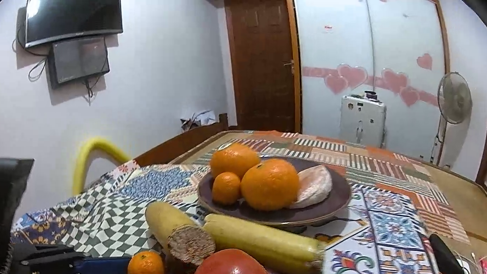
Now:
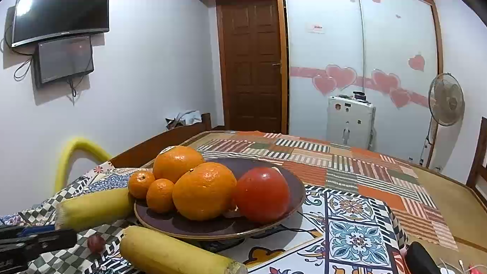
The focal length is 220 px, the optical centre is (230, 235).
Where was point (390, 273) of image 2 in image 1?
[423, 254]
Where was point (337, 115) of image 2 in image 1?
[350, 114]
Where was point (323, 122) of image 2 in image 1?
[336, 121]
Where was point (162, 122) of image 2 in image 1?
[178, 122]
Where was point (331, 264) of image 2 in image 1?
[379, 247]
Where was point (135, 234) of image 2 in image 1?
[223, 221]
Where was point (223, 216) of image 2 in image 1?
[286, 207]
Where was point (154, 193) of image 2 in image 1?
[221, 185]
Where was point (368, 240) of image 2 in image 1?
[403, 228]
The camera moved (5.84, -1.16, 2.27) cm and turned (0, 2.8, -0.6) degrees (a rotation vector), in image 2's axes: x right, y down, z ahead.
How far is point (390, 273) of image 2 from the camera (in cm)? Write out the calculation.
In image 1: (423, 254)
Lens distortion: too large to triangulate
Depth ≈ 15.8 cm
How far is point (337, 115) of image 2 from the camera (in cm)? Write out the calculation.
In image 1: (350, 114)
Lens distortion: too large to triangulate
Depth ≈ 135.2 cm
